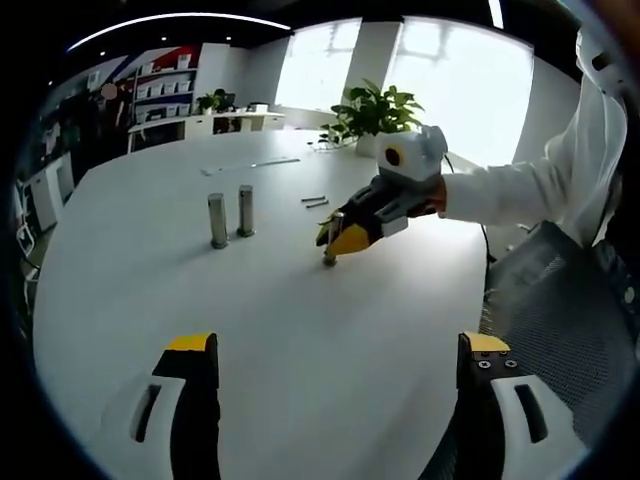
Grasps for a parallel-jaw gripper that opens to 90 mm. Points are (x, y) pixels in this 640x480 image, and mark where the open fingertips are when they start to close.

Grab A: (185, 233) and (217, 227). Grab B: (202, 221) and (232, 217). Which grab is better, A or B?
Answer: B

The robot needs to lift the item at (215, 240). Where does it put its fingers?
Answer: [[199, 212], [237, 227]]

